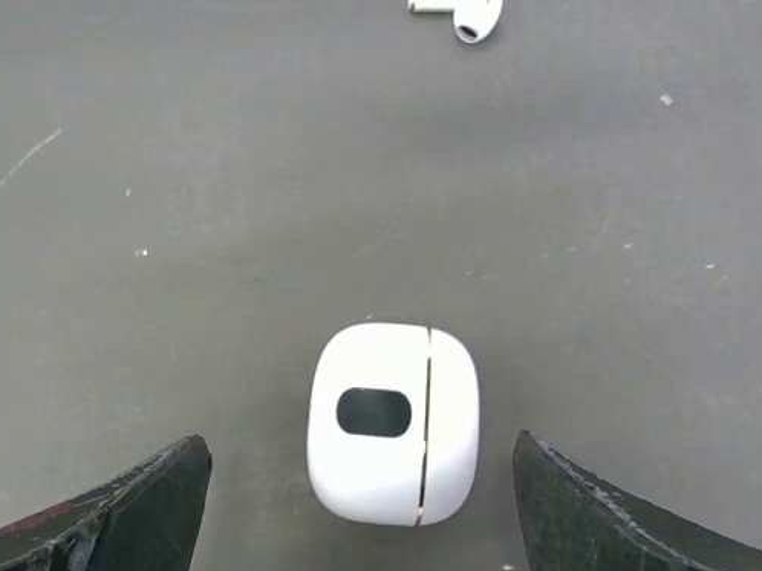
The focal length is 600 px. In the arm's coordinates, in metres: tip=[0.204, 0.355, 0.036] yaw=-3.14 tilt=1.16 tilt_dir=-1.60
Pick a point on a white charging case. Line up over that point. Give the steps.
White charging case: pixel (395, 389)
Going straight down, the gripper lands at: (361, 453)
Error right in the image ≈ 0.009 m
Error up in the image ≈ 0.016 m
Image right, in the arm's axes = (cos(yaw), sin(yaw)) = (cos(-3.14), sin(-3.14)) = (-1.000, -0.002)
Image up, in the arm's axes = (-sin(yaw), cos(yaw)) = (0.002, -1.000)
Move = error right × image right + error up × image up = 0.009 × (-1.000, -0.002) + 0.016 × (0.002, -1.000) = (-0.009, -0.016) m
Goal = tip + move = (0.204, 0.355) + (-0.009, -0.016) = (0.195, 0.339) m
Distance to move = √((-0.009)² + (-0.016)²) = 0.018 m
Lined up before the move (within 0.02 m)? 0.018 < 0.02, so yes
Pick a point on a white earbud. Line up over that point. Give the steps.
White earbud: pixel (470, 29)
Going straight down, the gripper lands at: (361, 453)
Error right in the image ≈ 0.038 m
Error up in the image ≈ 0.151 m
Image right, in the arm's axes = (cos(yaw), sin(yaw)) = (cos(-3.14), sin(-3.14)) = (-1.000, -0.002)
Image up, in the arm's axes = (-sin(yaw), cos(yaw)) = (0.002, -1.000)
Move = error right × image right + error up × image up = 0.038 × (-1.000, -0.002) + 0.151 × (0.002, -1.000) = (-0.038, -0.151) m
Goal = tip + move = (0.204, 0.355) + (-0.038, -0.151) = (0.166, 0.204) m
Distance to move = √((-0.038)² + (-0.151)²) = 0.156 m
Lined up before the move (within 0.02 m)? 0.156 ≥ 0.02, so no
